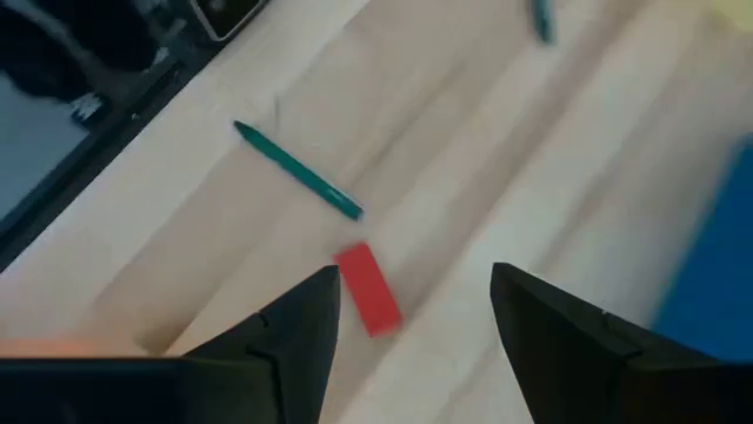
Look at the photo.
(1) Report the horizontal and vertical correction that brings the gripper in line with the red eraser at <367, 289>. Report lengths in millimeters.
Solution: Needs 17 mm left and 55 mm down to point at the red eraser at <367, 289>.
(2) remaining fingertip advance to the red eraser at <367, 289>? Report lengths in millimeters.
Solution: 85 mm in the pointing direction.
